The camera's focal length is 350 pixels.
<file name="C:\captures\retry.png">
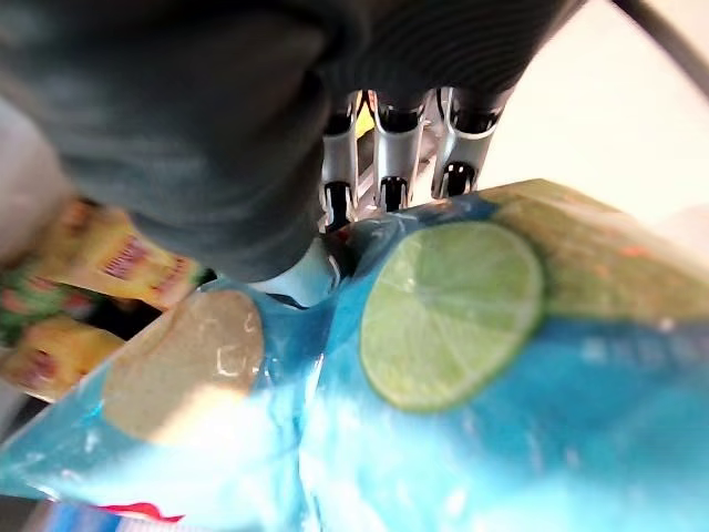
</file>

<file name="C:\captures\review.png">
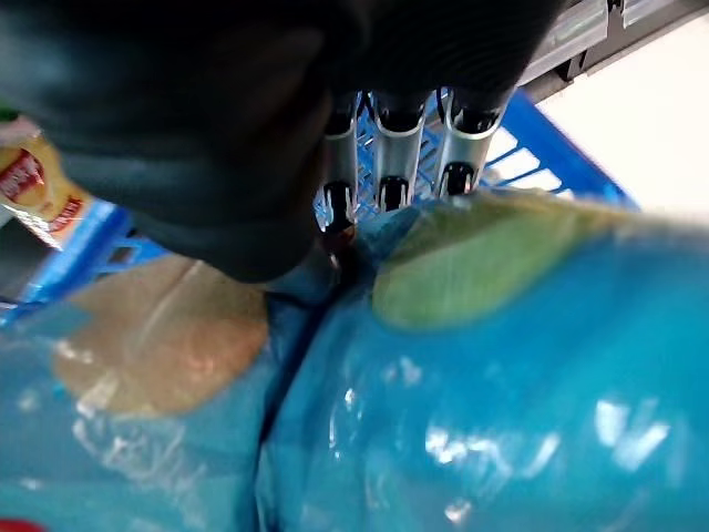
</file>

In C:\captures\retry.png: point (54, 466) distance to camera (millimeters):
108
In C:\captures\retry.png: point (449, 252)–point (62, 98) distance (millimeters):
74
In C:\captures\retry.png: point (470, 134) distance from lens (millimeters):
118
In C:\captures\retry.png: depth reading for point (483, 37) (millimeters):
61
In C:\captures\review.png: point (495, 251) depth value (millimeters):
84
